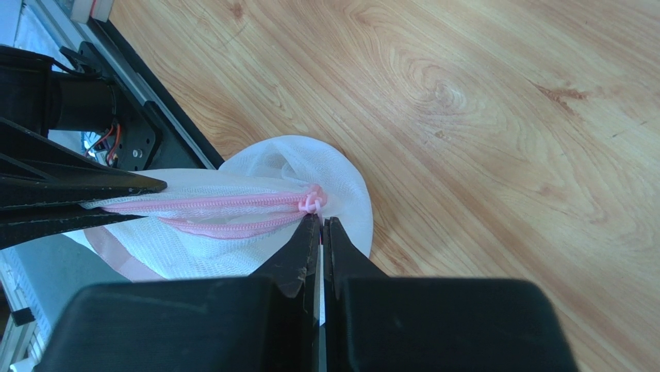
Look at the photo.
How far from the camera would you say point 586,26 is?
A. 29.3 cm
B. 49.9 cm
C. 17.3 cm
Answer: C. 17.3 cm
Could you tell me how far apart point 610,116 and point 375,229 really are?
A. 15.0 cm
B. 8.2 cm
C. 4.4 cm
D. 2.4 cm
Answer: A. 15.0 cm
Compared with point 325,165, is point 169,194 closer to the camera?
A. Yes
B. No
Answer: A. Yes
